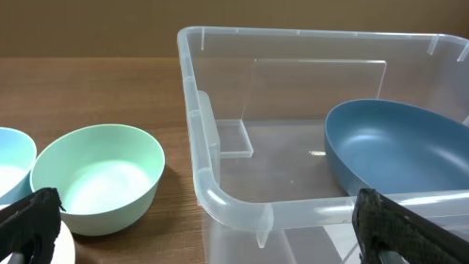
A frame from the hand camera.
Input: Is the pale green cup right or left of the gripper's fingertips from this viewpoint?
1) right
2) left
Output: 2
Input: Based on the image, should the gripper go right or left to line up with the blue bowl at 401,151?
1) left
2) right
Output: 2
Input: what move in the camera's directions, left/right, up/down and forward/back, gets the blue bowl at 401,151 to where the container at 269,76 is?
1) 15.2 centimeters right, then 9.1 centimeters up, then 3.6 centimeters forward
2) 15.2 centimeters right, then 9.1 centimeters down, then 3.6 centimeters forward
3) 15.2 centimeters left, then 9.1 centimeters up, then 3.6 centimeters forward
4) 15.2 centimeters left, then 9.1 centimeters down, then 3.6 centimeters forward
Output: 3
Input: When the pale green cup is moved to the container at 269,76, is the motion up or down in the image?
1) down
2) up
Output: 2
